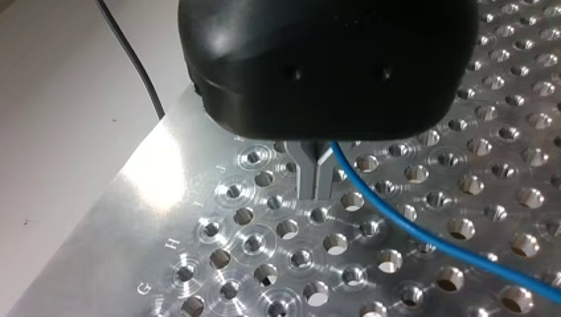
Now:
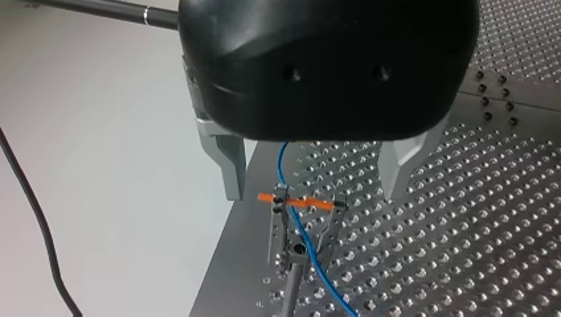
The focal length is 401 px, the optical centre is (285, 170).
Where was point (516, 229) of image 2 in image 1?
out of view
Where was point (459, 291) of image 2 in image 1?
out of view
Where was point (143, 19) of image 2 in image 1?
out of view
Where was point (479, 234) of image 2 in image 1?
out of view
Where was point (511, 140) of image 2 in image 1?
out of view
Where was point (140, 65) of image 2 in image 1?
out of view
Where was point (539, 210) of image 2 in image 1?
out of view
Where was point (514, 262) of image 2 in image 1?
out of view
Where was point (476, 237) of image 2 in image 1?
out of view
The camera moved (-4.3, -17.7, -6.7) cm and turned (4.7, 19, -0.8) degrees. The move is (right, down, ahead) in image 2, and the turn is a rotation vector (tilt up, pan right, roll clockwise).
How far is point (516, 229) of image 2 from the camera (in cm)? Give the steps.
Same point in image 1: out of view, so can't triangulate
Depth by eye ~ 38.2 cm
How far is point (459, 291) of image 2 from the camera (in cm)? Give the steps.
Same point in image 1: out of view, so can't triangulate
Depth by eye ~ 33.3 cm
